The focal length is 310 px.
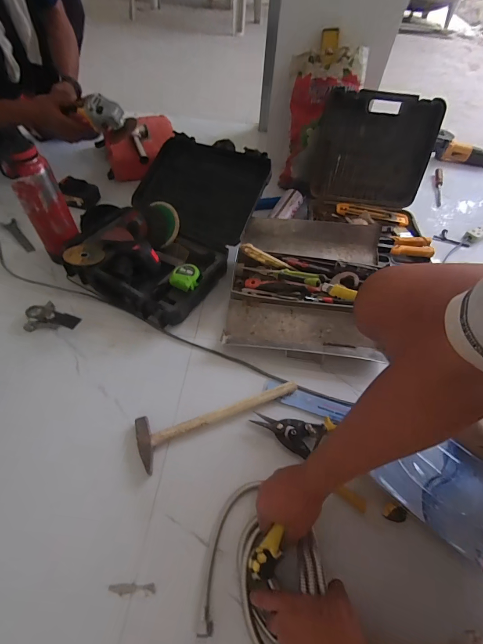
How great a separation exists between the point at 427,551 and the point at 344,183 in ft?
3.088

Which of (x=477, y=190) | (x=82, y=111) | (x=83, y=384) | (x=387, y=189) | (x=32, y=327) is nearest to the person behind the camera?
(x=83, y=384)

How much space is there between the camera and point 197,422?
578mm

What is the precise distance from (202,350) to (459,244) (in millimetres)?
852

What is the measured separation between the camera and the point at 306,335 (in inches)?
28.47

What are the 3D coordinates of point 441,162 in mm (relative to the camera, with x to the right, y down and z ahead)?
(810, -643, 1256)

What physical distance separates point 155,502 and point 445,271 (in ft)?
1.879

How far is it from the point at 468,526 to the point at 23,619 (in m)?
0.653

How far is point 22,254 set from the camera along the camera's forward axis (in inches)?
32.84

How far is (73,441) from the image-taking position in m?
0.540

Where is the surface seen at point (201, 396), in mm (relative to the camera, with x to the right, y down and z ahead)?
(-81, 151, 636)

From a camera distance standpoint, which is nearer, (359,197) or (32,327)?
(32,327)

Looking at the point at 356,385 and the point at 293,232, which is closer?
the point at 356,385

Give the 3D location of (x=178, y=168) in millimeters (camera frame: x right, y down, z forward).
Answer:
(-180, -436, 884)

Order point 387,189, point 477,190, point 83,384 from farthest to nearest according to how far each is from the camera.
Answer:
point 477,190 → point 387,189 → point 83,384

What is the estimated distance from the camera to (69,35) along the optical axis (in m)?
1.033

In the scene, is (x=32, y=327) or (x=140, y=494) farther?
(x=32, y=327)

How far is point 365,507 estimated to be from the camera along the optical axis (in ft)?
1.715

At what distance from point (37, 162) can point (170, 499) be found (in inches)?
28.50

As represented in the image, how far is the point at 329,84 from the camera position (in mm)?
881

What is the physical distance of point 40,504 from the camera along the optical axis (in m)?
0.471

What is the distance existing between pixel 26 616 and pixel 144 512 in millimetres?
179

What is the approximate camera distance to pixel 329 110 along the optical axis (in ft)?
2.818
